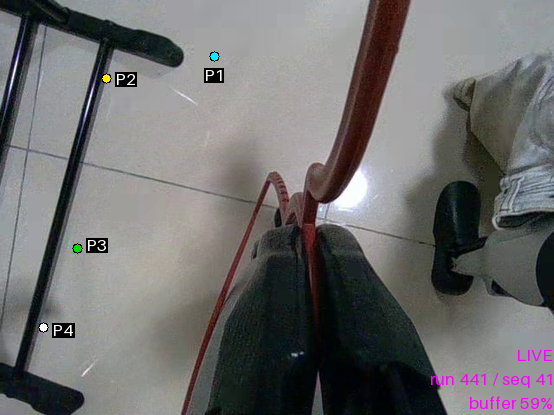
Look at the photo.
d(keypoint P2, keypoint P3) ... 31.2 centimetres
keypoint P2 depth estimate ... 60.4 centimetres
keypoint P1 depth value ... 58.5 centimetres
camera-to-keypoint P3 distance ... 64.6 centimetres
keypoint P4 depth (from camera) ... 65.6 centimetres
